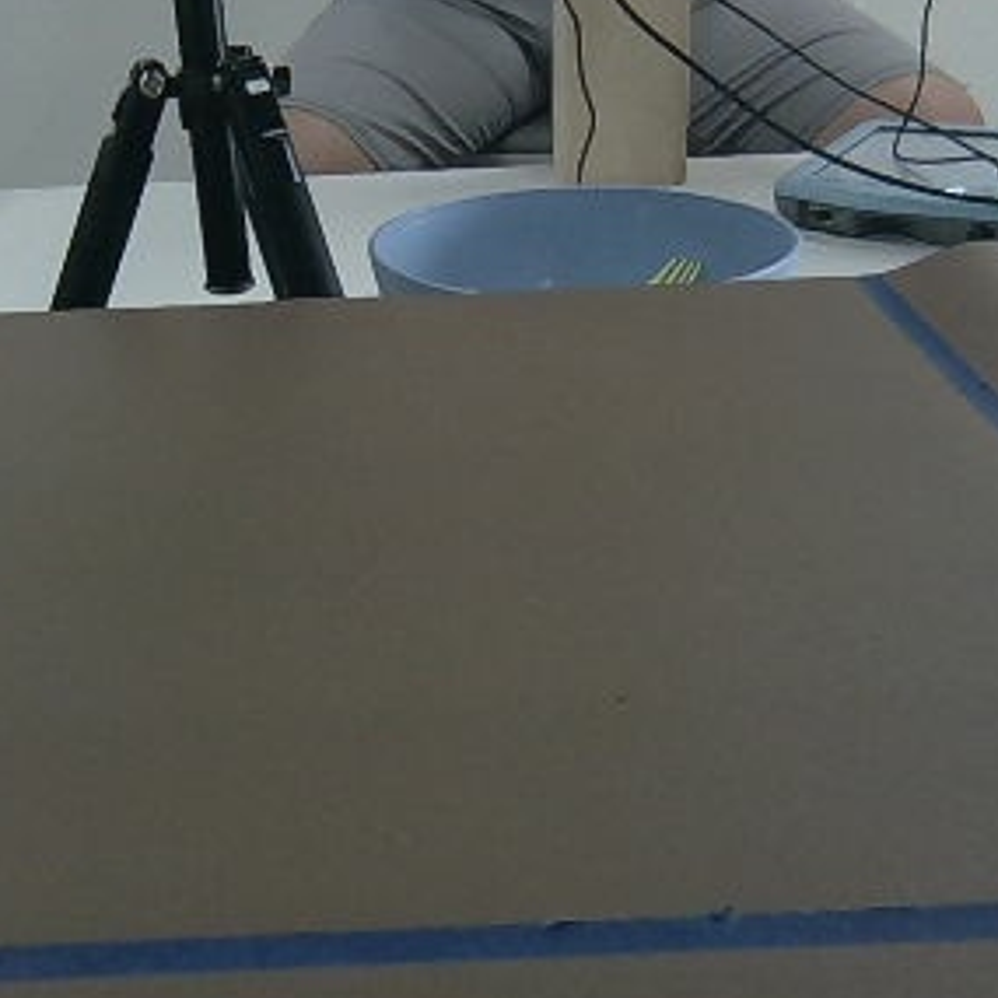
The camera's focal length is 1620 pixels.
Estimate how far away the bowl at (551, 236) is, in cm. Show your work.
Actual size ≈ 19.7 cm
Edges: (372, 246), (792, 229)
Size in the image = sqrt((792 - 372)^2 + (246 - 229)^2) = 420 px
Depth = focal length * actual size / size in the image = 1620 * 19.7 / 420 = 76.0 cm
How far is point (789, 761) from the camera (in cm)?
35.0
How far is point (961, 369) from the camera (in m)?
0.557
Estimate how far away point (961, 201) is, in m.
1.036
